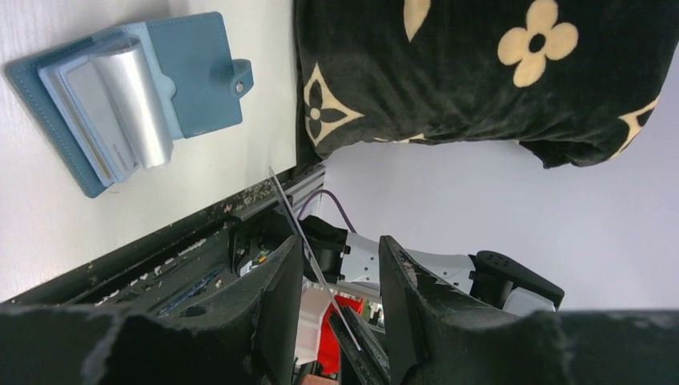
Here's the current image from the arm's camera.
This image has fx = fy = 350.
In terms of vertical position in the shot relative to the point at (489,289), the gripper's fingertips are further up.
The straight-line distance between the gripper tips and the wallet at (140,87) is 20.3 centimetres.
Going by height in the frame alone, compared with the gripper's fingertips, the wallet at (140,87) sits higher.
